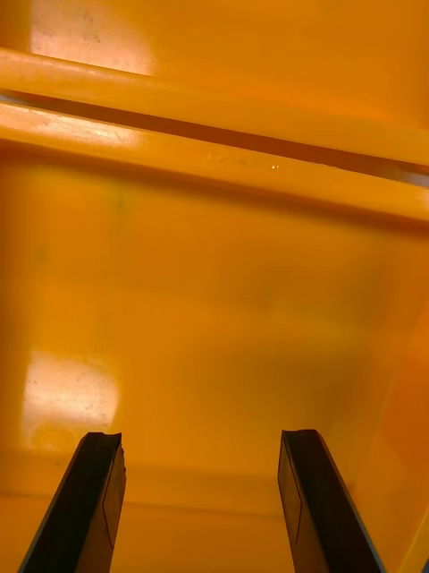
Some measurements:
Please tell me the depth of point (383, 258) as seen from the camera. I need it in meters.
That's 0.246 meters.

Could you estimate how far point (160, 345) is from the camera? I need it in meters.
I'd say 0.256 meters.

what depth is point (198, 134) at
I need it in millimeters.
Its depth is about 161 millimeters.

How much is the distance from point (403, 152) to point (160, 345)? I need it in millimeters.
Around 190 millimeters, point to point.

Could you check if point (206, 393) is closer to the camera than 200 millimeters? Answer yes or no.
No.

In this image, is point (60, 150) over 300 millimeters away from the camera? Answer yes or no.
No.

